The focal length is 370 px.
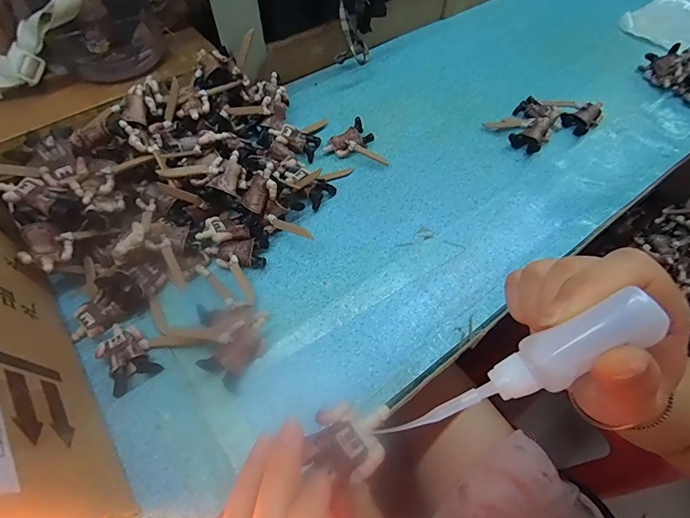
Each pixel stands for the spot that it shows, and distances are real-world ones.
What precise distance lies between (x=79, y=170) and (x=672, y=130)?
713mm

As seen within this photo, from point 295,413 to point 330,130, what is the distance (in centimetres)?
34.8

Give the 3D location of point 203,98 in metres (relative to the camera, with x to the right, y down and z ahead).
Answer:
(-0.155, -0.176, 0.404)

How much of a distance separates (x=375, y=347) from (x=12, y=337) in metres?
0.262

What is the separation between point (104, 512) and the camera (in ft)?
0.767

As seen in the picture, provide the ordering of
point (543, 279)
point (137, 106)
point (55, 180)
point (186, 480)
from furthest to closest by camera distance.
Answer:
point (137, 106) → point (55, 180) → point (186, 480) → point (543, 279)

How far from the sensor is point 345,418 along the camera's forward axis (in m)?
0.175

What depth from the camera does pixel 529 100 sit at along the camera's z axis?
19.69 inches

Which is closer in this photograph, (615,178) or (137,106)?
(137,106)

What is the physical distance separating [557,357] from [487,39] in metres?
0.649

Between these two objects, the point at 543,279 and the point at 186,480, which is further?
the point at 186,480

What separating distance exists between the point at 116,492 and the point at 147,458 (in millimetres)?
29

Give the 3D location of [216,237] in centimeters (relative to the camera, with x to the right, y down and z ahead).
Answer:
(-12.1, -2.1, 34.9)

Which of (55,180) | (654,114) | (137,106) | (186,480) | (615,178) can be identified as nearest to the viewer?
(186,480)

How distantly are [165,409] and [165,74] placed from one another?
1.229 feet

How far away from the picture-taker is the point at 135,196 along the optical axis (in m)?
0.376

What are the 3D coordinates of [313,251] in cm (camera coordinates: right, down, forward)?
(-3.3, -0.8, 38.2)

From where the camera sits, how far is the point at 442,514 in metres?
0.447

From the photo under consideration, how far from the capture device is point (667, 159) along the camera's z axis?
46.9 centimetres

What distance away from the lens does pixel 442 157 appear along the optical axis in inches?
18.09

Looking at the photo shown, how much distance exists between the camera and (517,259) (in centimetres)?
38.4

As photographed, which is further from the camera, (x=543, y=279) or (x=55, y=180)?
(x=55, y=180)

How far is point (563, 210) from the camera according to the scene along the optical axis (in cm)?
41.9
